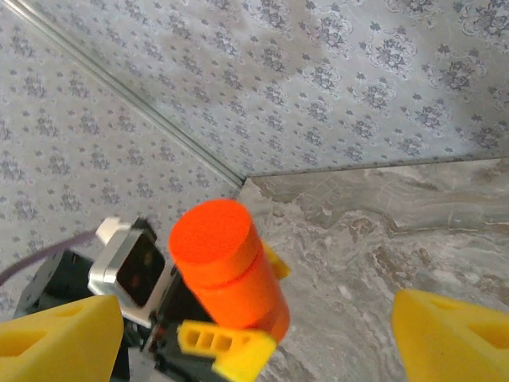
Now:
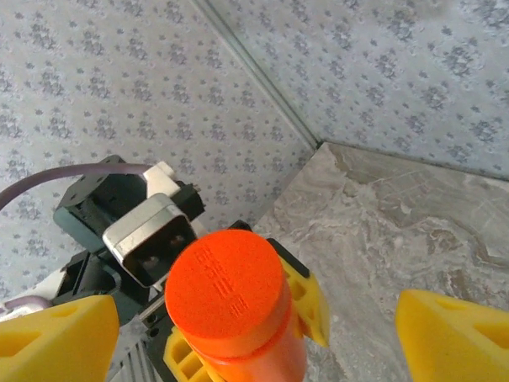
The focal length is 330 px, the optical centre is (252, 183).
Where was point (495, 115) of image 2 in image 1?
[364, 114]
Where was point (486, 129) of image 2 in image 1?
[363, 127]
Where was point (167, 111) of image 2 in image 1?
[89, 180]
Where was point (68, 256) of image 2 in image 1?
out of view
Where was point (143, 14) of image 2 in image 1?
[47, 95]
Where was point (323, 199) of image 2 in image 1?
[258, 227]
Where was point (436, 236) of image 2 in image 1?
[356, 226]
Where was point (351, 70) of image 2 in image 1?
[249, 105]
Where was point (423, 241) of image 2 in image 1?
[347, 233]
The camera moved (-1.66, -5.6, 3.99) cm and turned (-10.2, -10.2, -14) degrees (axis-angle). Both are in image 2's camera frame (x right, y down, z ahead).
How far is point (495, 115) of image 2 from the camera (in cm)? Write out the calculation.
Same point in image 1: (364, 114)
Lens distortion: small
With the camera's turn undone = (364, 114) rotated by (10.2, 10.2, 14) degrees = (466, 83)
Shift in y = 83 - 115 = -32 px
Pixels from centre = 83 - 183 = -100 px
Depth = (focal length * move down - pixels from centre * move ahead) / shift = (330 * (-5.6) - (-100) * 3.99) / (-32) = (-1848 - (-399)) / (-32) = -1449 / (-32) = 45.3 cm
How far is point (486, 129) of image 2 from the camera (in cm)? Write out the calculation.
Same point in image 1: (363, 127)
Lens distortion: small
With the camera's turn undone = (363, 127) rotated by (10.2, 10.2, 14) degrees = (459, 97)
Shift in y = 97 - 129 = -32 px
Pixels from centre = 97 - 183 = -86 px
Depth = (focal length * move down - pixels from centre * move ahead) / shift = (330 * (-5.6) - (-86) * 3.99) / (-32) = (-1848 - (-343.14)) / (-32) = -1504.86 / (-32) = 47.0 cm
